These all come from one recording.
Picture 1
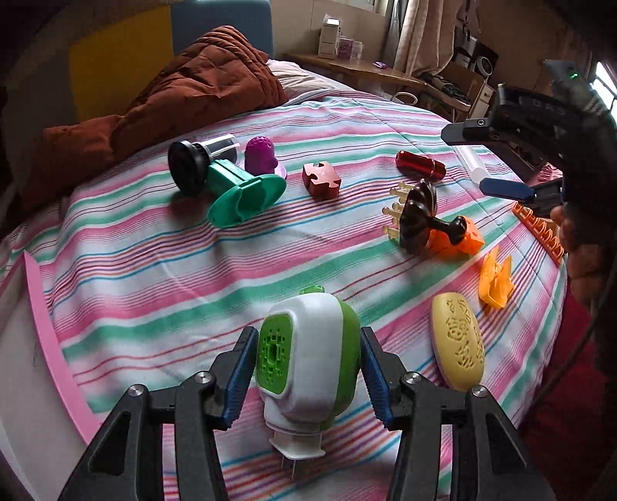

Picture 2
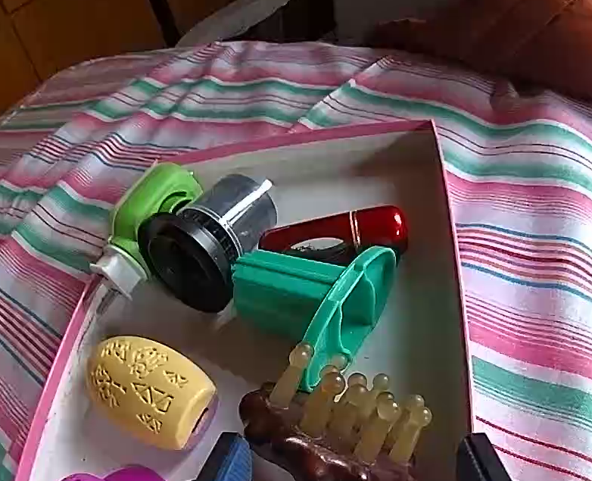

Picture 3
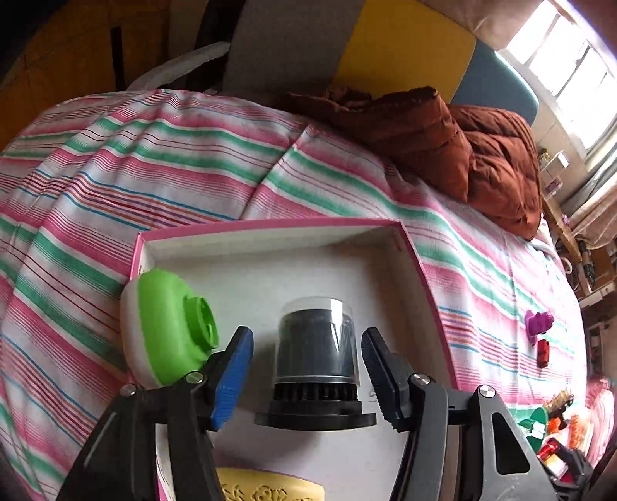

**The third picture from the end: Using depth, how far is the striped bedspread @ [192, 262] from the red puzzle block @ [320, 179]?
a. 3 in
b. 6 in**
b

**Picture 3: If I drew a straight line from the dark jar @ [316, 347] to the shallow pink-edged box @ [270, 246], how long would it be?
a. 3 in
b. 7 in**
a

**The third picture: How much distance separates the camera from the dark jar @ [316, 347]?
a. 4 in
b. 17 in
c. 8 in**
a

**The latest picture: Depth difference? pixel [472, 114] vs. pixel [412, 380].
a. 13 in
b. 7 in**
a

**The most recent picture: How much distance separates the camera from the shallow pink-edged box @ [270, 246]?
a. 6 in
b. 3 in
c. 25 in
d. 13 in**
a

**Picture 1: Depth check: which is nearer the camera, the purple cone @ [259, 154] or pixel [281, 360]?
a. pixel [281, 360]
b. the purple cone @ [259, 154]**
a

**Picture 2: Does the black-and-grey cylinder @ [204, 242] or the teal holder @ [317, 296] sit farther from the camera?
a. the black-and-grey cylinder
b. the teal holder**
a

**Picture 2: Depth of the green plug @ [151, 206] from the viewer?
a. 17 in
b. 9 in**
b

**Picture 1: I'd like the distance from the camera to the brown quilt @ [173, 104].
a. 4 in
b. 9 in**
b

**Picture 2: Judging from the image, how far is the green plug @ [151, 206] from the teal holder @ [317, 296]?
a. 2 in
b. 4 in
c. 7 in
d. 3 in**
b

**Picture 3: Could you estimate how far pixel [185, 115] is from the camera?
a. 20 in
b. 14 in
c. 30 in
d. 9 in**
d

